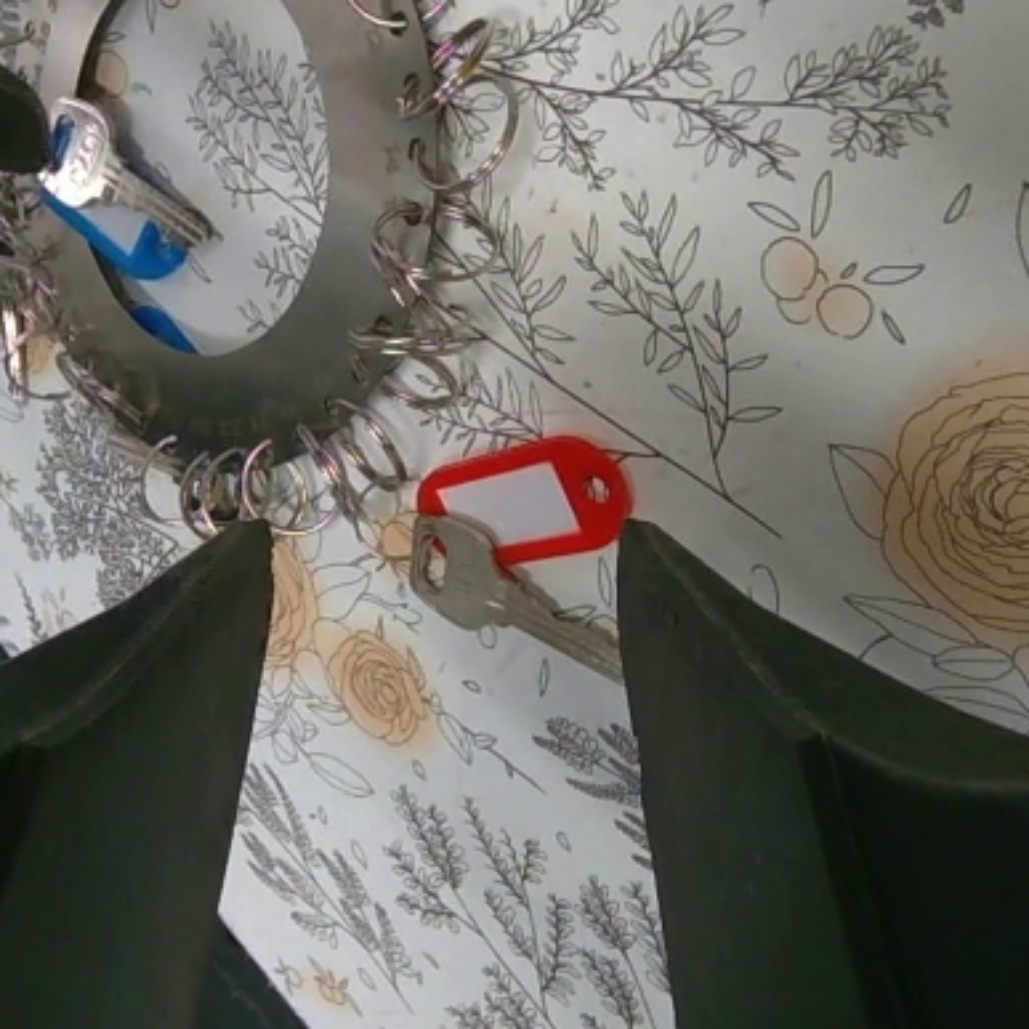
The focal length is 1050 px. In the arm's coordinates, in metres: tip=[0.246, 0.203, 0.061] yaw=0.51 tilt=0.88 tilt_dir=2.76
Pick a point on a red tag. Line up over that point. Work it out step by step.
Red tag: pixel (559, 487)
Where the gripper would land: (602, 467)
Offset right in the image: about -0.008 m
Offset up in the image: about -0.006 m
Image right, in the arm's axes = (cos(yaw), sin(yaw)) = (cos(0.51), sin(0.51)) = (0.873, 0.488)
Image up, in the arm's axes = (-sin(yaw), cos(yaw)) = (-0.488, 0.873)
Move = offset right * image right + offset up * image up = -0.008 * (0.873, 0.488) + (-0.006) * (-0.488, 0.873) = (-0.004, -0.009) m
New position = tip + move = (0.246, 0.203) + (-0.004, -0.009) = (0.242, 0.194) m
Distance to move = sqrt((-0.004)^2 + (-0.009)^2) = 0.010 m
Lined up to begin with (within 0.02 m)? 0.010 < 0.02, so yes
